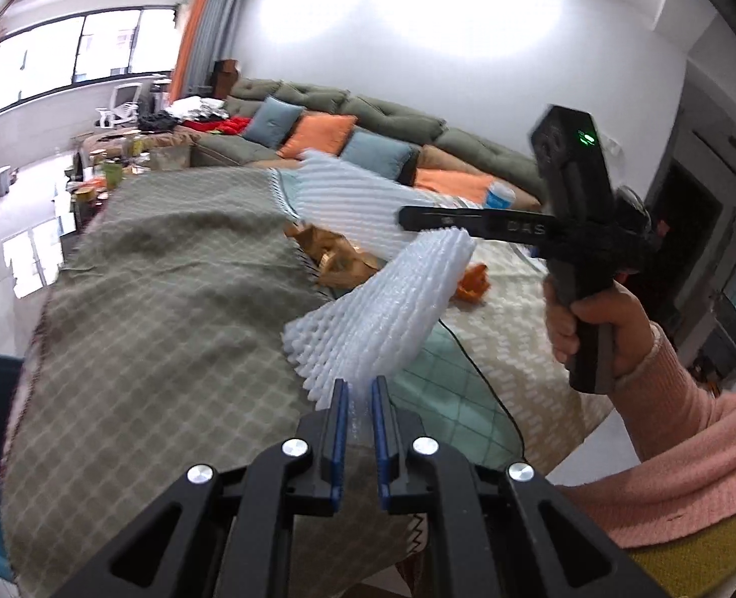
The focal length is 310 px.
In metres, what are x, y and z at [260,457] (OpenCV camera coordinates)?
(-0.028, 0.042, 0.071)

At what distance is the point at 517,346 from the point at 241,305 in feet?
0.78

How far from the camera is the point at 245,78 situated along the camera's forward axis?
7.599 feet

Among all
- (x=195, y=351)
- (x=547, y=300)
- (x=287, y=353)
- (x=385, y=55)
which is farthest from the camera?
(x=385, y=55)

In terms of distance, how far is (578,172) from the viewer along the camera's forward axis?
0.501 feet

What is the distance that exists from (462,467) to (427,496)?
0.01m

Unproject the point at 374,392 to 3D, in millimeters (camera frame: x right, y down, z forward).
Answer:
(2, 35, 113)

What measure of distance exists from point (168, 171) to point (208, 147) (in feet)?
6.13

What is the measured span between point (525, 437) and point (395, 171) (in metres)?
1.62

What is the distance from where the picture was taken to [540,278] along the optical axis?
1.355 ft

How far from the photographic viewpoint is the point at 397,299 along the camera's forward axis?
14.7cm

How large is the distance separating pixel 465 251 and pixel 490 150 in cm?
166.8

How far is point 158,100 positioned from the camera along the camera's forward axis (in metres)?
2.77

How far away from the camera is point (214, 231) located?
25.6 centimetres

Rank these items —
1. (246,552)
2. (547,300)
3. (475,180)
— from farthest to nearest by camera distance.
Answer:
(475,180) → (547,300) → (246,552)

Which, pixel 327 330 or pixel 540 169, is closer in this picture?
pixel 327 330

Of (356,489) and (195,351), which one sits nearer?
(356,489)

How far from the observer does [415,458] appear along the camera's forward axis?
0.250ft

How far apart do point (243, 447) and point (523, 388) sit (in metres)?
0.21

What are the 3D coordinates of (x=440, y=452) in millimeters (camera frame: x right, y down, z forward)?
(21, 42, 77)

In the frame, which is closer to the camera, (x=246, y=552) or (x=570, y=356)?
(x=246, y=552)

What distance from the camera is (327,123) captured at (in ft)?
5.69

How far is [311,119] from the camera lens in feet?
5.90
